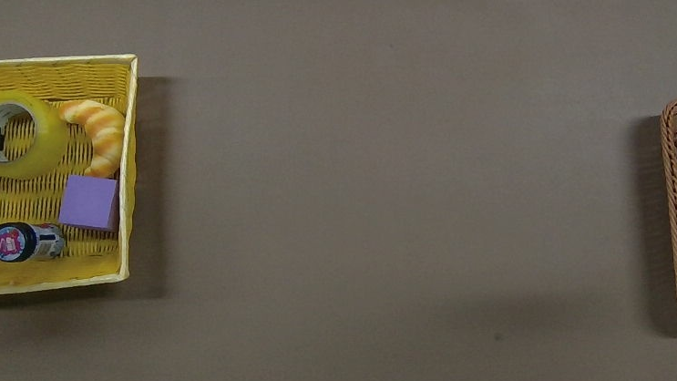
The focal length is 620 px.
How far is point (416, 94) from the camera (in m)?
0.895
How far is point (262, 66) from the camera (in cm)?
89.8
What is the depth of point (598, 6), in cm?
91.9
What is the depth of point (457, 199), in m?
0.879
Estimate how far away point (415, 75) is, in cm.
89.8
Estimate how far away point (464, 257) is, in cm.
86.3
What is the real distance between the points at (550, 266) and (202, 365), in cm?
49.2
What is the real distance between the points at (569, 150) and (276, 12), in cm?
46.7
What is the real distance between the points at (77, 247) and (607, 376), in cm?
73.9
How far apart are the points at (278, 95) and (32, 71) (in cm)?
32.8
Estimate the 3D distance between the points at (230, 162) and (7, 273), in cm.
31.5
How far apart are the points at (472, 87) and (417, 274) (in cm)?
27.6
